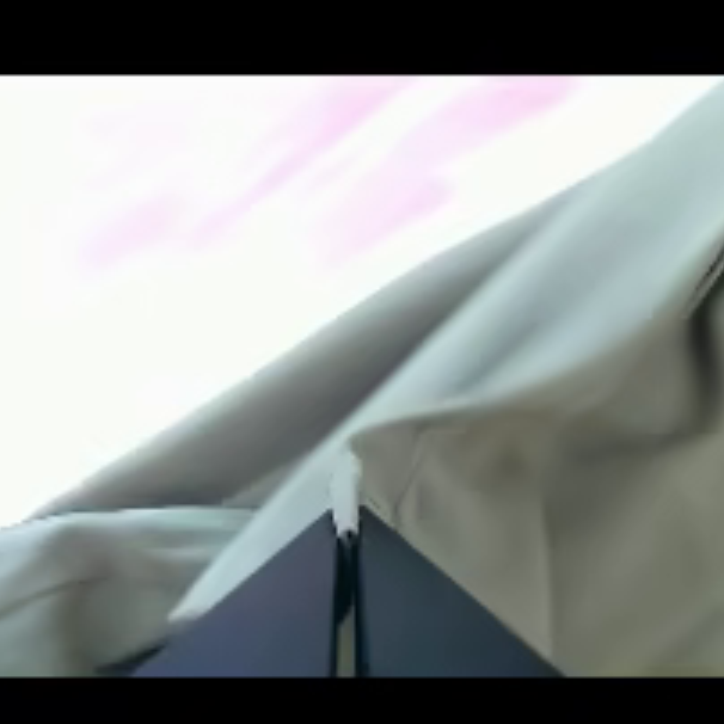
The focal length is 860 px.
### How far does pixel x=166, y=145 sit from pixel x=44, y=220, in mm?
approximately 44 millimetres

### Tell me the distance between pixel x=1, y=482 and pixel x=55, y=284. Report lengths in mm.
approximately 60 millimetres

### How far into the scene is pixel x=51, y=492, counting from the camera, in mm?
approximately 239 millimetres

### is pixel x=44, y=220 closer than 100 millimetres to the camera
no

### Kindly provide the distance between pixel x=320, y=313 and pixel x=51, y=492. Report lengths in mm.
approximately 94 millimetres

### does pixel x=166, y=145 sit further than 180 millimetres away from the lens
yes

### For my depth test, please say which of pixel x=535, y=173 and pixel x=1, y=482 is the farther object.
pixel x=535, y=173

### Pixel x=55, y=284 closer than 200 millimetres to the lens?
no

